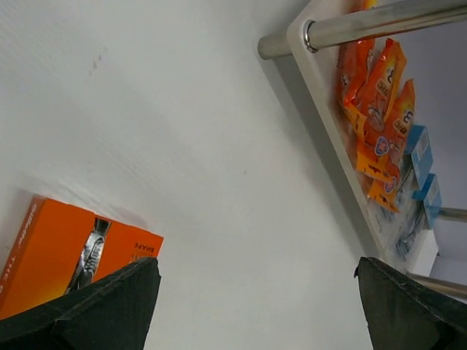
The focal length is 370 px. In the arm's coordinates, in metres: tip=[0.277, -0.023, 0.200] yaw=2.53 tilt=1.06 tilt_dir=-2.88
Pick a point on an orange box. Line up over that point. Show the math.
Orange box: pixel (68, 247)
Where the gripper would land: (86, 224)
Error right in the image ≈ -0.013 m
Error up in the image ≈ -0.014 m
Image right, in the arm's axes = (cos(yaw), sin(yaw)) = (cos(2.53), sin(2.53)) = (-0.819, 0.574)
Image up, in the arm's axes = (-sin(yaw), cos(yaw)) = (-0.574, -0.819)
Move = error right · image right + error up · image up = -0.013 · (-0.819, 0.574) + (-0.014) · (-0.574, -0.819) = (0.019, 0.004) m
Target = tip + move = (0.277, -0.023) + (0.019, 0.004) = (0.296, -0.019) m
Distance to move = √(0.019² + 0.004²) = 0.019 m
Lined up already (within 0.02 m)? 0.019 < 0.02, so yes
